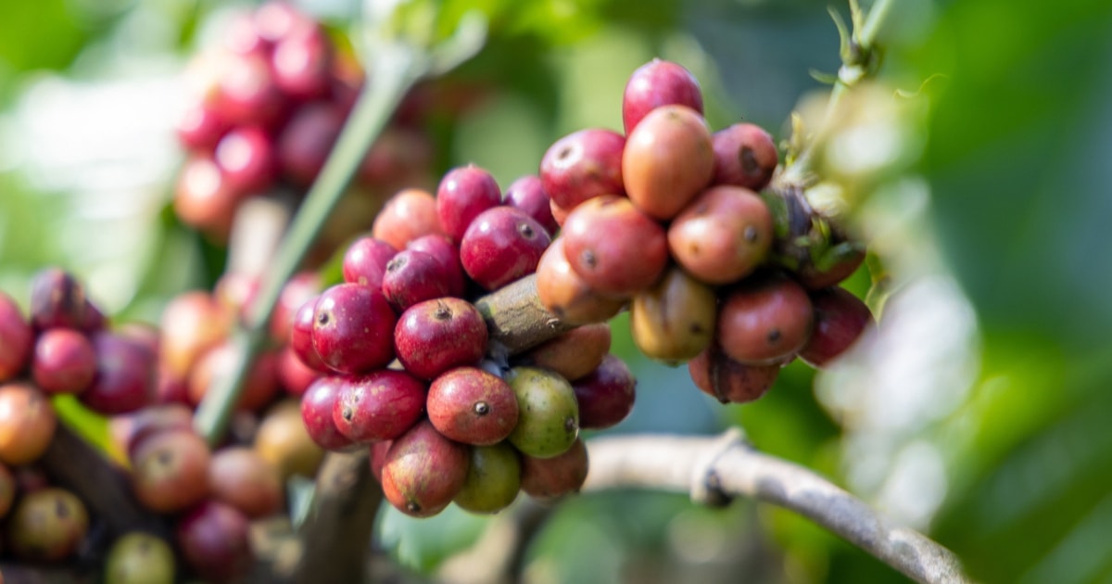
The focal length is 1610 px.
How wide is the cluster of coffee cherries @ (x=447, y=349) where the fingers would close on it (m)?
0.048
How wide is the coffee cherry @ (x=667, y=160) where the fingers would close on it (m)?
0.013
Estimate how far from the lens the cluster of coffee cherries @ (x=447, y=349) is. [m]
0.241
